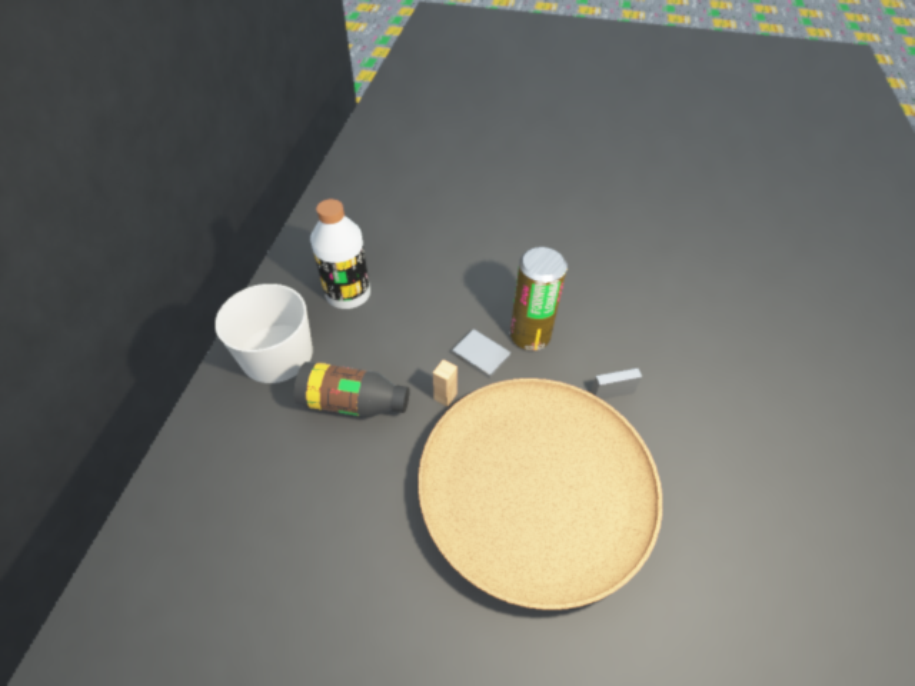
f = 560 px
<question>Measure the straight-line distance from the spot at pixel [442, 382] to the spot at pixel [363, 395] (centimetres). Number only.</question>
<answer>9</answer>
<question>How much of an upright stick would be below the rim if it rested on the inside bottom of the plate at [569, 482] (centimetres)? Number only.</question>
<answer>2</answer>
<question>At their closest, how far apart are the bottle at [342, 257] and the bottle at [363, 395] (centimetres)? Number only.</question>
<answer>11</answer>
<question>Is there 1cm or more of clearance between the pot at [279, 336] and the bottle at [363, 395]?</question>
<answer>yep</answer>
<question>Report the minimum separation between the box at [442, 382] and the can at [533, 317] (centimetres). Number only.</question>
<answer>10</answer>
